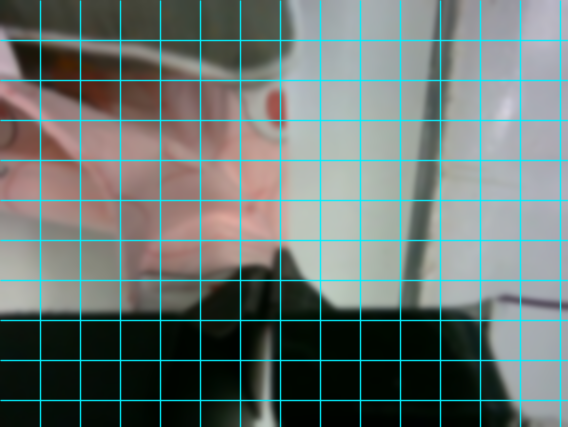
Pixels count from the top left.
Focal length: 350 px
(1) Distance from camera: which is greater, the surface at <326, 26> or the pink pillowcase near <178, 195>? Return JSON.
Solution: {"value": "surface at <326, 26>"}
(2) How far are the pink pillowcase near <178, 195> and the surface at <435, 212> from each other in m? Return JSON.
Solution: {"value_m": 0.248}
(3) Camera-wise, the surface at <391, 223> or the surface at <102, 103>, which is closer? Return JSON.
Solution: {"value": "surface at <102, 103>"}
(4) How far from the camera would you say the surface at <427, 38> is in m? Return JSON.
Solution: {"value_m": 0.290}
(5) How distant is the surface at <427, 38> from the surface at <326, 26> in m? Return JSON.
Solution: {"value_m": 0.103}
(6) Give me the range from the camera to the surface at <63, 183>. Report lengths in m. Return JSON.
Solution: {"value_m": 0.157}
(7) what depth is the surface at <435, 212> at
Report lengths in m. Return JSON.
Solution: {"value_m": 0.318}
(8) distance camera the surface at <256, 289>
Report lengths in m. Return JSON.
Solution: {"value_m": 0.097}
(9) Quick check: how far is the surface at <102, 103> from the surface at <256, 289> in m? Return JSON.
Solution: {"value_m": 0.142}
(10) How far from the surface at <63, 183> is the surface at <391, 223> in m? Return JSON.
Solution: {"value_m": 0.241}
